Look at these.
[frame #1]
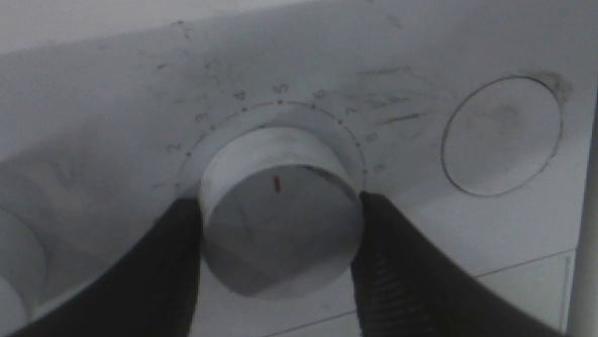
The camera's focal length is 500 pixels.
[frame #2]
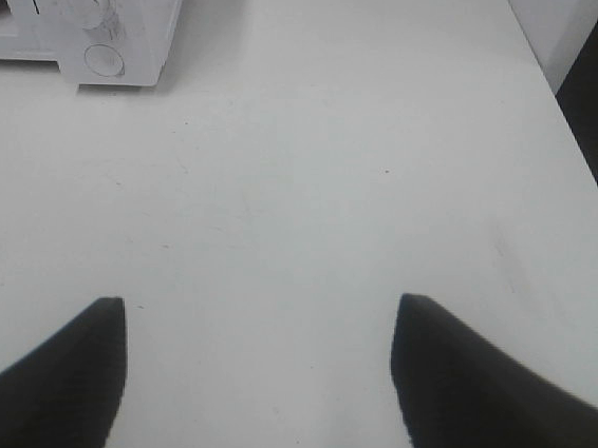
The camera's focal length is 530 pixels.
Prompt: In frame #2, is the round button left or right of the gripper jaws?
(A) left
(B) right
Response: (A)

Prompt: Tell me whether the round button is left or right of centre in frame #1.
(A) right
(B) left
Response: (A)

